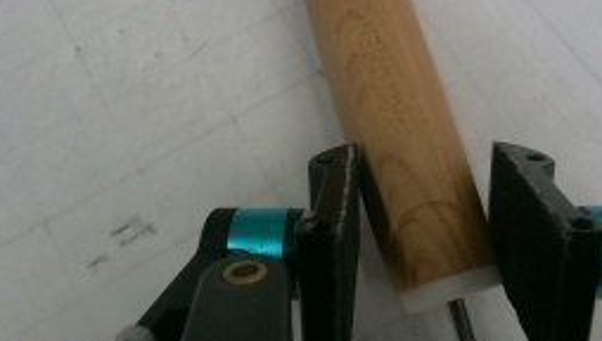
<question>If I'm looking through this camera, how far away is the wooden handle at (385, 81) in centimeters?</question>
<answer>Maybe 9.7 centimeters.</answer>
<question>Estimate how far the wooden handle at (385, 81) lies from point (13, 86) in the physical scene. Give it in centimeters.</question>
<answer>Looks like 9.3 centimeters.</answer>
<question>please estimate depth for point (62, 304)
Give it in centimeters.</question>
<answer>I'd estimate 11.9 centimeters.</answer>
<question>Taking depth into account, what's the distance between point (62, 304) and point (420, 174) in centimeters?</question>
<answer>My estimate is 8.3 centimeters.</answer>
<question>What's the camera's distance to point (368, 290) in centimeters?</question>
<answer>Depth: 11.3 centimeters.</answer>
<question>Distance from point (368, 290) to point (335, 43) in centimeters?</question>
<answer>Roughly 5.5 centimeters in a straight line.</answer>
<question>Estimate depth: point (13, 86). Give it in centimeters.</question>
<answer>13.4 centimeters.</answer>
